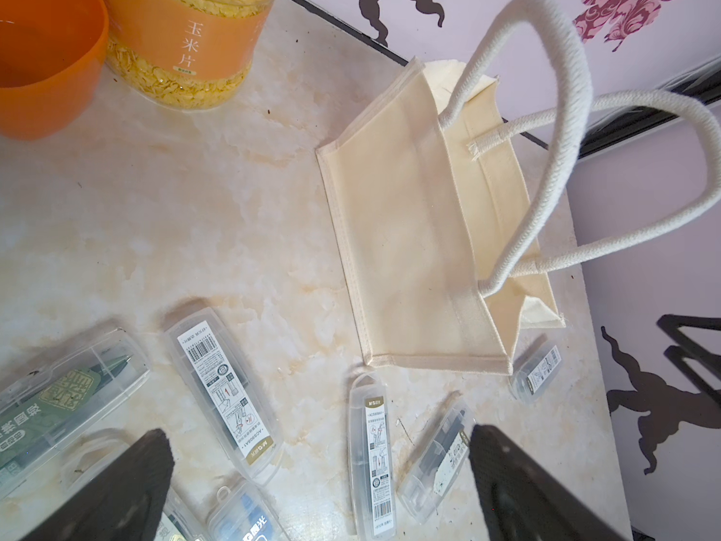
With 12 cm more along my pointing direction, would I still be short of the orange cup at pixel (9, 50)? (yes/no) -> yes
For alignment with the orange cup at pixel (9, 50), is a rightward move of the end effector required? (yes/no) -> no
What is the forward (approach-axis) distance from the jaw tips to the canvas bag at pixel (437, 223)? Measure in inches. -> 7.0 in
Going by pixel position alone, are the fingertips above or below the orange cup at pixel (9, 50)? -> below
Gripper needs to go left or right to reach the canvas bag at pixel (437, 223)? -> right
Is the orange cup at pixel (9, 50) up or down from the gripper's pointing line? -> up
